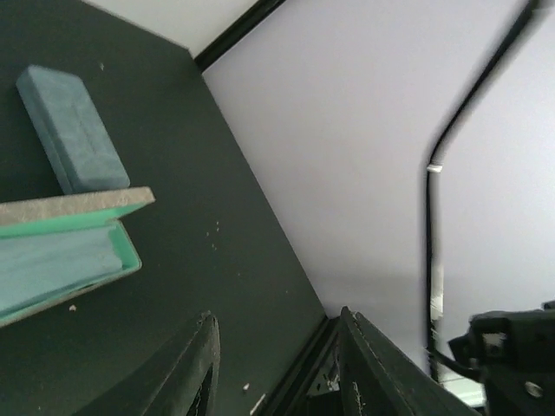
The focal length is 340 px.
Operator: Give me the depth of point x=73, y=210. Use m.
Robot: The depth is 0.283 m.
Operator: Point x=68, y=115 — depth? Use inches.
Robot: I'd estimate 15.1 in.
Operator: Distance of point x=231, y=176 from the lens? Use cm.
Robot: Close to 70.0 cm.
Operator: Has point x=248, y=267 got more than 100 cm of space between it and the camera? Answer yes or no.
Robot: No
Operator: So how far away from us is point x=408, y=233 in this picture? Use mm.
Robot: 730 mm or so.
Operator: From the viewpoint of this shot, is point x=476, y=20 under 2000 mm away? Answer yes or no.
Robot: Yes
